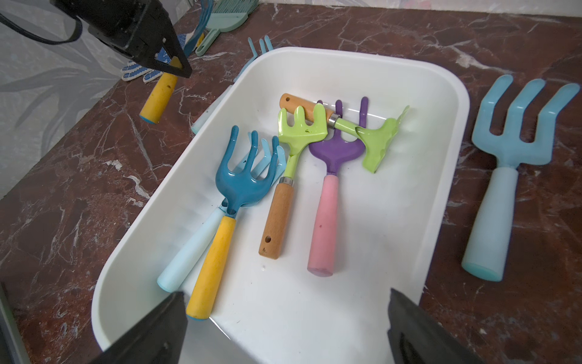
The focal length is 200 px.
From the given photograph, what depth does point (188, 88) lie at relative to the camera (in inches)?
16.40

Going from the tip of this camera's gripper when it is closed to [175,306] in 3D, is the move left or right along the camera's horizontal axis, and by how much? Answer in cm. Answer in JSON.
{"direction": "left", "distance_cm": 4.7}

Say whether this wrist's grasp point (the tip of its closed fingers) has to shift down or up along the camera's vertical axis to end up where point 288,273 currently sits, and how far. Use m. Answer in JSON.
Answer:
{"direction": "down", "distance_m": 0.041}

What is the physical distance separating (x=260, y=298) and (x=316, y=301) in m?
0.06

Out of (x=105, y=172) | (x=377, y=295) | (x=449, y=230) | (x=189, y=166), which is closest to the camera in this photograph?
(x=377, y=295)

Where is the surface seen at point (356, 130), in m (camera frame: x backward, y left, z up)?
(-0.260, -0.092, 0.062)

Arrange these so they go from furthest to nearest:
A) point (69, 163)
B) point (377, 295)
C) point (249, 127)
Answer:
1. point (69, 163)
2. point (249, 127)
3. point (377, 295)

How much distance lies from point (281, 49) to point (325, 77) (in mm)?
68

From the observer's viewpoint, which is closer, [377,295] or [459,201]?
[377,295]

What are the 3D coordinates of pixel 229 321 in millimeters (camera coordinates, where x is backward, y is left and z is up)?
(-217, 58, -137)

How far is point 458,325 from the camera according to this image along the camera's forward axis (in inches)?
6.85

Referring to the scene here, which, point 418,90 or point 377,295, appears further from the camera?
point 418,90

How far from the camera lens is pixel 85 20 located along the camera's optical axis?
0.22 m

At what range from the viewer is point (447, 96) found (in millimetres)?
198

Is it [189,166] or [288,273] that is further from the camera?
[189,166]

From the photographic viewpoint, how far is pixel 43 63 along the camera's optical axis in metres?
0.45

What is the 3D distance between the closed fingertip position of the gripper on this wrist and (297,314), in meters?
0.13

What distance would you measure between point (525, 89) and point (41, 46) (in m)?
0.83

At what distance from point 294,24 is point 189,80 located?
241 millimetres

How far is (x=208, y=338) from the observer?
0.21 metres

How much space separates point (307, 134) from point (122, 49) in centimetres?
23.4

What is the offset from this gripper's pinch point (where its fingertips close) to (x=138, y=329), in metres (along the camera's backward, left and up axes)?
(0.024, 0.051, 0.003)

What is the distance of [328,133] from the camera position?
0.28 m

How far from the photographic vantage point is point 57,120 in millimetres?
491

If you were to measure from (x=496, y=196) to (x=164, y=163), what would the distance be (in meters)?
0.43

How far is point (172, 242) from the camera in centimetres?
25.4

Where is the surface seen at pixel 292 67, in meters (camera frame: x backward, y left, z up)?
(-0.284, -0.011, 0.150)
